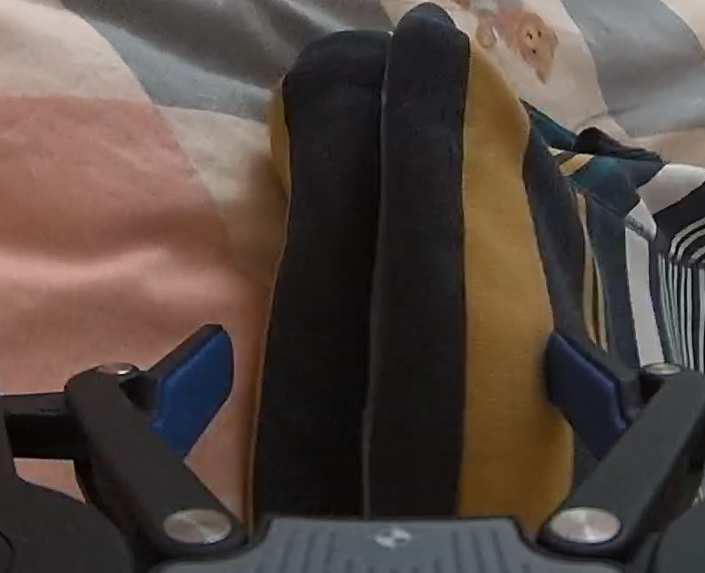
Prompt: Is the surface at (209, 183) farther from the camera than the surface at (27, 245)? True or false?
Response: True.

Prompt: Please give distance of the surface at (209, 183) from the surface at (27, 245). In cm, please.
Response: About 6.0 cm.

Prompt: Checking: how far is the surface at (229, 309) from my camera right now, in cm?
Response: About 19.6 cm.

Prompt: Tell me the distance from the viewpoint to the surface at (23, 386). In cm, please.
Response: About 15.9 cm.

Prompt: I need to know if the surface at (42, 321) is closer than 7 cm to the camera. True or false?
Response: False.

